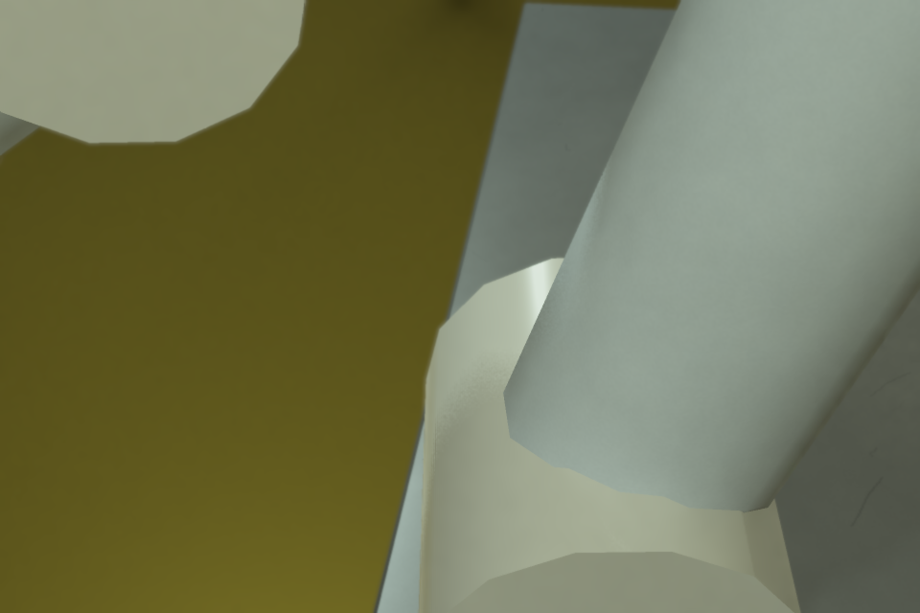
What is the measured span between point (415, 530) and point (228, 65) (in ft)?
0.941

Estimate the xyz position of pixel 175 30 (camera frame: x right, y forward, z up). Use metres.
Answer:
(-0.061, 0.284, 0.059)

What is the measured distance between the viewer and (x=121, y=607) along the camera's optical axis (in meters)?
1.535

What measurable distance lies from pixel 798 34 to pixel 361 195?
1.917 m

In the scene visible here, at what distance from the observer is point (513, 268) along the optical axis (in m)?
0.659

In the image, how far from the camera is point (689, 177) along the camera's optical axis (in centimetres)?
24.6

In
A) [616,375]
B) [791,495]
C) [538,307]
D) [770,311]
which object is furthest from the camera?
[791,495]

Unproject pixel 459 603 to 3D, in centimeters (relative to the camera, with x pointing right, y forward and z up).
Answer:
(0.0, 28.6, -6.4)

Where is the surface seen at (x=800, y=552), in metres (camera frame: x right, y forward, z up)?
(0.134, 0.522, -0.096)

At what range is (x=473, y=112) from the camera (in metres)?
2.293

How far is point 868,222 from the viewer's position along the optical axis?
0.235m

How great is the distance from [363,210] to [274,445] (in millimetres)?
508

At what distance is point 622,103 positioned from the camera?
30.21 inches

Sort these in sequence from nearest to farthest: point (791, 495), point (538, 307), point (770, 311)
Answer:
1. point (770, 311)
2. point (538, 307)
3. point (791, 495)

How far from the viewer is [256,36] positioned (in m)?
0.285

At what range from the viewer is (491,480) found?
301mm

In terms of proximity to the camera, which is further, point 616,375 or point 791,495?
point 791,495

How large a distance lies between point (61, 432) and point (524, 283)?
4.967ft

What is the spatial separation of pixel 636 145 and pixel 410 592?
29.5 centimetres

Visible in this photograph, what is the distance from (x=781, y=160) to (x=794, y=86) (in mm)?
14

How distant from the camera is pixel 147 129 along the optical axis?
30.1 centimetres

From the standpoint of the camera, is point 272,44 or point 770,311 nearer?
point 770,311
